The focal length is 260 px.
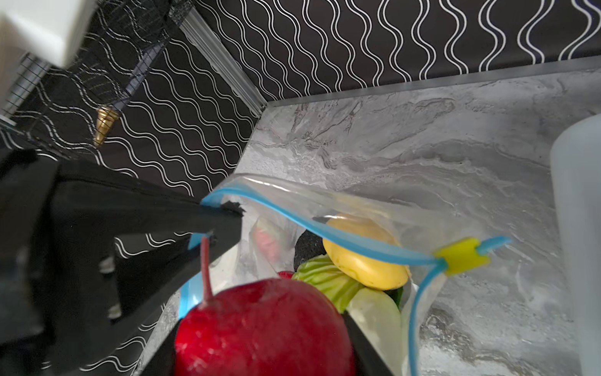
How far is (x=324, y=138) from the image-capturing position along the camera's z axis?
1.685ft

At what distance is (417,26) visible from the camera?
0.42 metres

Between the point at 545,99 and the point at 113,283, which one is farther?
the point at 545,99

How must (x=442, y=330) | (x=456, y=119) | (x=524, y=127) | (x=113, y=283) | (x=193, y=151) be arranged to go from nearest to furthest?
(x=113, y=283) < (x=442, y=330) < (x=524, y=127) < (x=456, y=119) < (x=193, y=151)

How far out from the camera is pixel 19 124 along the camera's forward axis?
0.34 metres

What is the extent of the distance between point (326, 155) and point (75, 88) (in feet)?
1.50

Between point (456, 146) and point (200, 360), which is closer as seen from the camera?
point (200, 360)

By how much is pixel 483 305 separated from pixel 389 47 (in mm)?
381

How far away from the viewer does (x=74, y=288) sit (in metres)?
0.08

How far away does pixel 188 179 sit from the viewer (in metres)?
0.58

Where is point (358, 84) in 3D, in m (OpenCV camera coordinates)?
(0.114, -0.201, 0.554)

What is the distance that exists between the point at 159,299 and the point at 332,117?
0.47 meters

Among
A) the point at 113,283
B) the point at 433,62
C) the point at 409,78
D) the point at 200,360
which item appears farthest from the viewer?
the point at 409,78

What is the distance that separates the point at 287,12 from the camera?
0.47 metres

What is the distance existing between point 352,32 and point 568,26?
0.869 ft

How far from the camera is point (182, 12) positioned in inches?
18.69

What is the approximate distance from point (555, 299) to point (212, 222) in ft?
1.06

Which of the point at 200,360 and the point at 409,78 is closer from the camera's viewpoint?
the point at 200,360

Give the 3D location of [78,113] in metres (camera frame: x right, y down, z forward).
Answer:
(-0.390, -0.123, 0.398)

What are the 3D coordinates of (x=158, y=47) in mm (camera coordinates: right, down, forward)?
(-248, -227, 412)

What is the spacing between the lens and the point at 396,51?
468 millimetres

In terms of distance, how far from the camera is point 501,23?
1.262 feet

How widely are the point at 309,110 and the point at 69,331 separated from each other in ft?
1.78
